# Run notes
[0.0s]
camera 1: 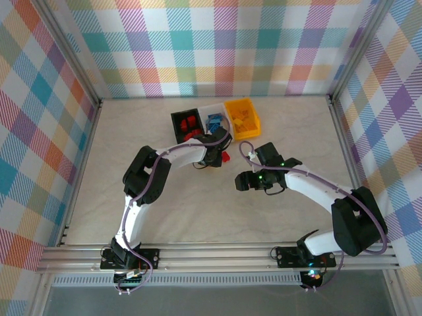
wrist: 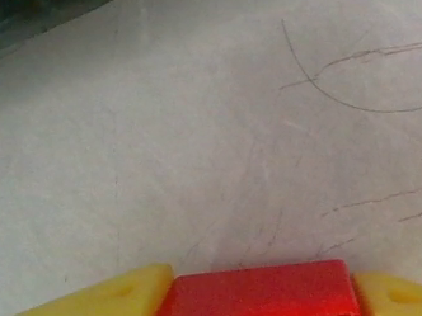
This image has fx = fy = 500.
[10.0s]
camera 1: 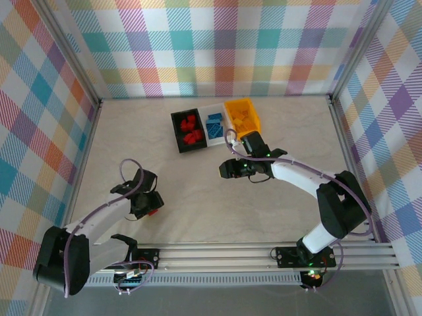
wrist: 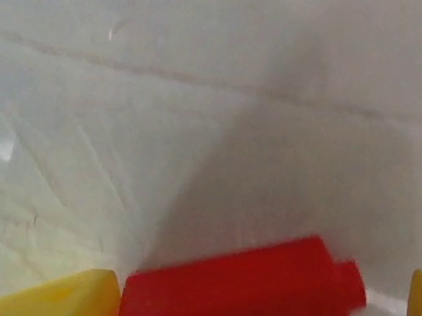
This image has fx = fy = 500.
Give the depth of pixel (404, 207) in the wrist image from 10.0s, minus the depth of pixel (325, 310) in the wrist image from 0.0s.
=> 2.2 centimeters
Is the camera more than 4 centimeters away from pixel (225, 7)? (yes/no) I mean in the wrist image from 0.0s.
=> yes
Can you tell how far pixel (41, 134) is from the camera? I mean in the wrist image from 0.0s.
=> 10.2 centimeters
